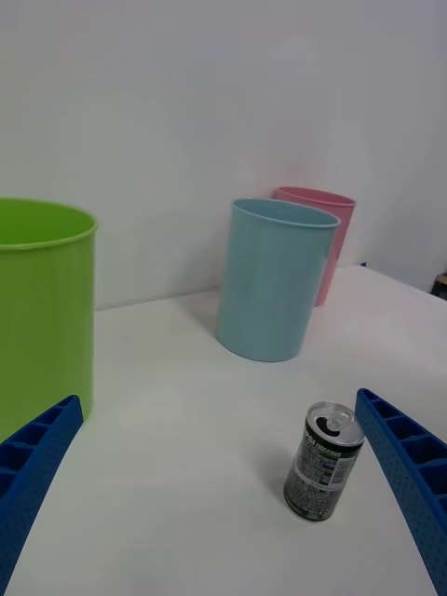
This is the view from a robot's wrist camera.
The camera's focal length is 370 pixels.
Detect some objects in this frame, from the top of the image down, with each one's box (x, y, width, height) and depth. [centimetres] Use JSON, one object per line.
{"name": "pink trash bin", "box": [273, 186, 83, 120], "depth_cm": 68.8}
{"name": "green trash bin", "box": [0, 198, 98, 243], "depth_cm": 28.6}
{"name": "light blue trash bin", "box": [217, 198, 123, 163], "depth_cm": 49.5}
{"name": "black beverage can", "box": [283, 402, 81, 119], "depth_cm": 30.6}

